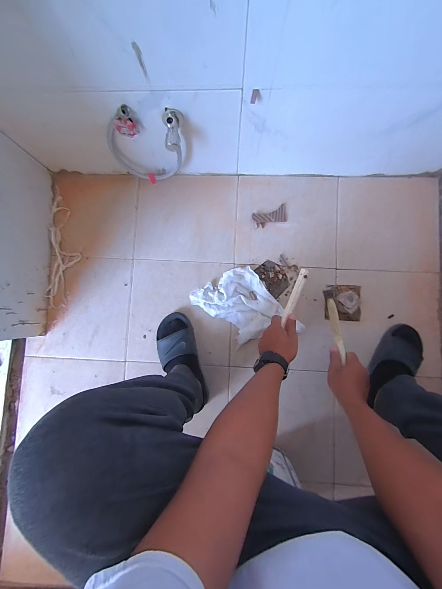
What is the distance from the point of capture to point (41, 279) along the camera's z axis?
2.271 ft

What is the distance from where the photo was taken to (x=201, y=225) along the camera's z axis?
0.74 meters

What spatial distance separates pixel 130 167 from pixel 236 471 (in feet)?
2.50

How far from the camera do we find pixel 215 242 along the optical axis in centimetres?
73.1

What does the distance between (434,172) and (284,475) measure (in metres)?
0.93

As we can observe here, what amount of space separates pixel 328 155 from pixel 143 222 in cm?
55.8

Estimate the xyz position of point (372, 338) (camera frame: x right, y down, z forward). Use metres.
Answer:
(0.431, 0.125, 0.693)

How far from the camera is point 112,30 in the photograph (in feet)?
1.20

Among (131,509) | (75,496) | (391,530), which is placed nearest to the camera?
(75,496)

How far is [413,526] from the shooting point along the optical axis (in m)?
0.29

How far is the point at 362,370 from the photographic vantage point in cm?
52.9

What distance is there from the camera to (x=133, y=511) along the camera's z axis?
22.5 centimetres

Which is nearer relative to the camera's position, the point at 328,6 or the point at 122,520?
the point at 122,520

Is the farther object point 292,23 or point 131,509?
point 292,23

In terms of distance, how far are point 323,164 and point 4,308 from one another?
91.9 centimetres

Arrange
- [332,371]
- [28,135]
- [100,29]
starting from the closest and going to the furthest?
[100,29]
[332,371]
[28,135]

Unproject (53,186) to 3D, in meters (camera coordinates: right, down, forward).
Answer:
(-0.513, -0.330, 0.749)

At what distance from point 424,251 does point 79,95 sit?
95.8cm

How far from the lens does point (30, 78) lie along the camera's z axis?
469 mm

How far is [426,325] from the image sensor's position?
702 mm

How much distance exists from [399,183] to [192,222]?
2.047 feet

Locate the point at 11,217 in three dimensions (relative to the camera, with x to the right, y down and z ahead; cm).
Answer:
(-52.0, -19.1, 60.7)

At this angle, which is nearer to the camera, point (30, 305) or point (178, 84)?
point (178, 84)
